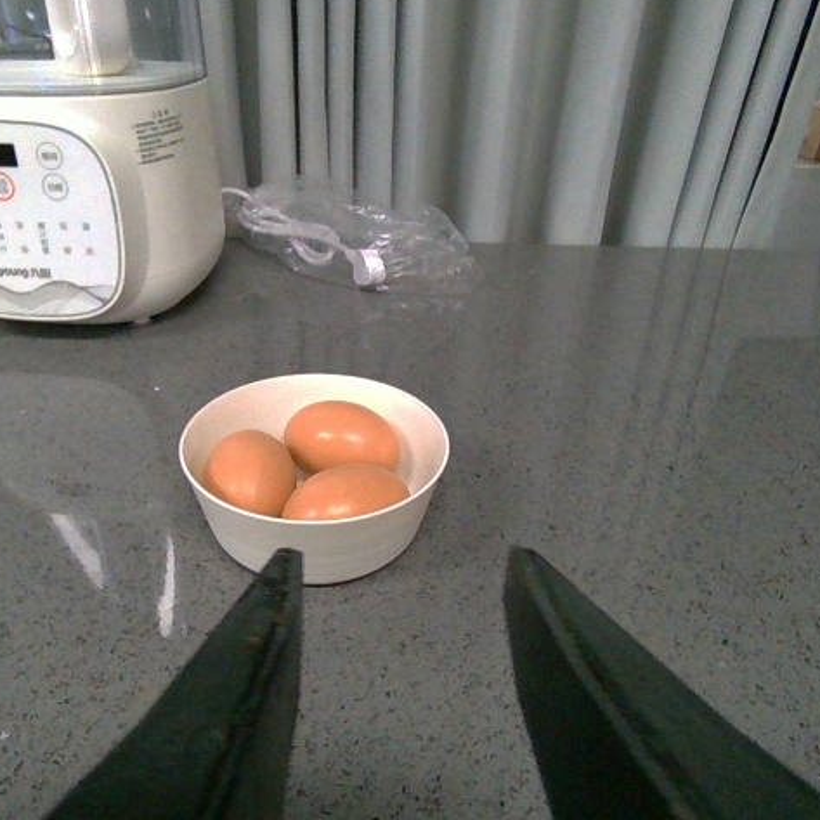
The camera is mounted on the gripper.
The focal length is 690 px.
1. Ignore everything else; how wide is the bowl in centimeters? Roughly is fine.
Roughly 11 cm.
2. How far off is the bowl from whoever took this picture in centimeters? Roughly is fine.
Roughly 27 cm.
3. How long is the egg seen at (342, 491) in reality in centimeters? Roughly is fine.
Roughly 5 cm.
